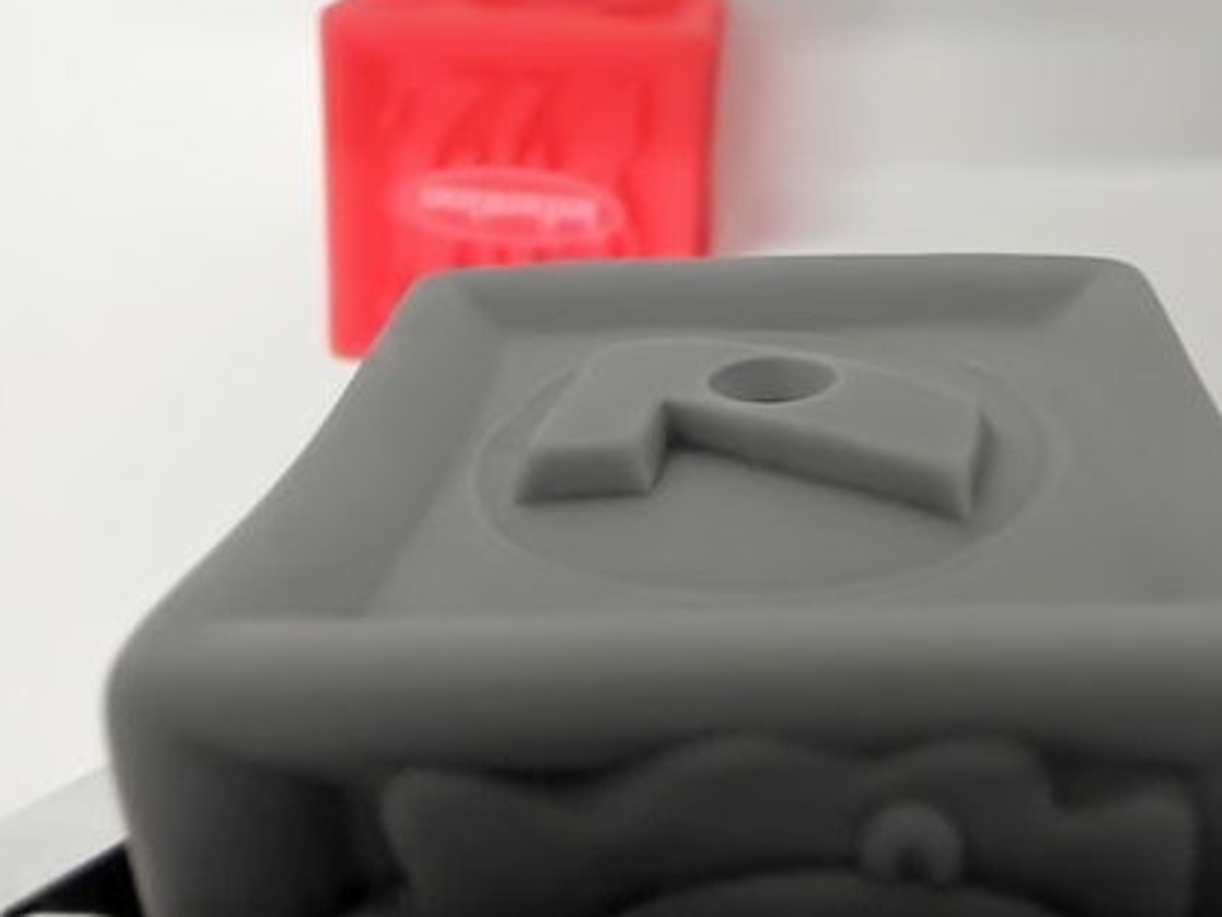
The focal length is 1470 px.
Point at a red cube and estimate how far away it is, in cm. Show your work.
Pixel: (513, 114)
Edge pixels: (327, 160), (708, 148)
Apparent span = sqrt((708 - 327)^2 + (160 - 148)^2) = 381 px
Real span ≈ 5.5 cm
Distance from the camera = focal length * real span / apparent span = 1470 * 5.5 / 381 = 21.2 cm
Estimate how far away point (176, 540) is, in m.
0.29
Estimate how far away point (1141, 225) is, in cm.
26.8
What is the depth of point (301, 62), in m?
0.26
